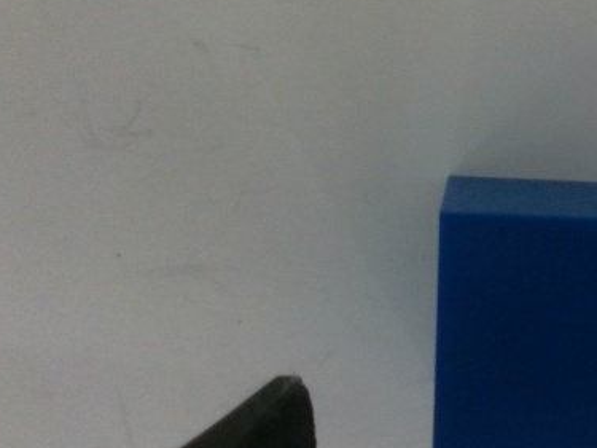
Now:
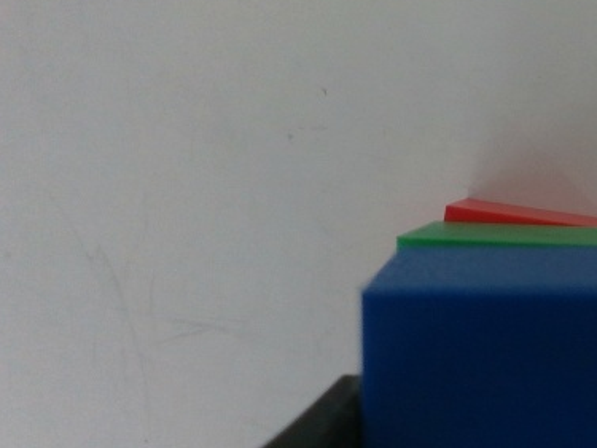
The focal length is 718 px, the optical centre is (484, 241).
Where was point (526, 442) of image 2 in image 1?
moved
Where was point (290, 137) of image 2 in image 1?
out of view
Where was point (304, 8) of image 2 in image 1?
out of view
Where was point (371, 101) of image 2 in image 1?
out of view
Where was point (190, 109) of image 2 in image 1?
out of view
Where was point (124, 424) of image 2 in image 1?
out of view
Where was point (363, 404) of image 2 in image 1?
on the gripper
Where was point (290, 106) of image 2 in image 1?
out of view
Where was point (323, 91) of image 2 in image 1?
out of view
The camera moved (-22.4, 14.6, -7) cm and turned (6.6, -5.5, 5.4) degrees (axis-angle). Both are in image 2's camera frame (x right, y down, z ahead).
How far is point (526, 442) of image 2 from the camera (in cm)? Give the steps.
Match in image 1: it moved, so can't triangulate
Depth by eye ≈ 10.2 cm
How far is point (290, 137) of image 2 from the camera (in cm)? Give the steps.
Match in image 1: out of view, so can't triangulate
Depth by eye ≈ 24.9 cm
